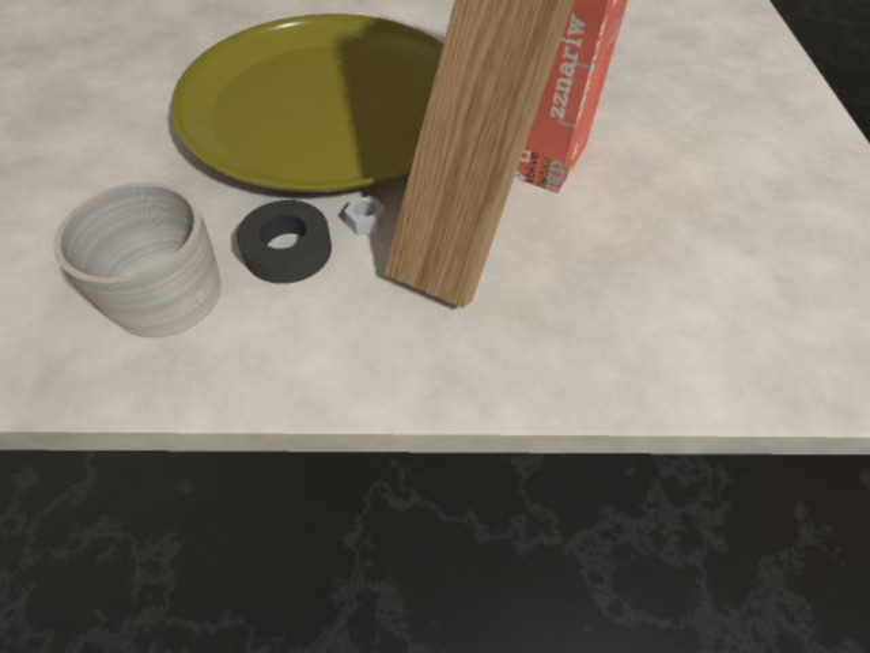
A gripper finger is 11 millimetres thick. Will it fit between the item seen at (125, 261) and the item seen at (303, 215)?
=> Yep
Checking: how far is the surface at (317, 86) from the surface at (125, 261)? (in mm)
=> 241 millimetres
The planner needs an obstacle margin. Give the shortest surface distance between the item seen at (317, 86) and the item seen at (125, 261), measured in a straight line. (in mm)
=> 59 millimetres
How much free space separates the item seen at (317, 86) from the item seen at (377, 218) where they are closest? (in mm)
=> 7 millimetres
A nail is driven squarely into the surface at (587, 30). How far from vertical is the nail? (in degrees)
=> 90 deg
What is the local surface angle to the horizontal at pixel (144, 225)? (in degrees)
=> 85 deg
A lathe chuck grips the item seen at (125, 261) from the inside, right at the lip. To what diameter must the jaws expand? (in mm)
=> 74 millimetres
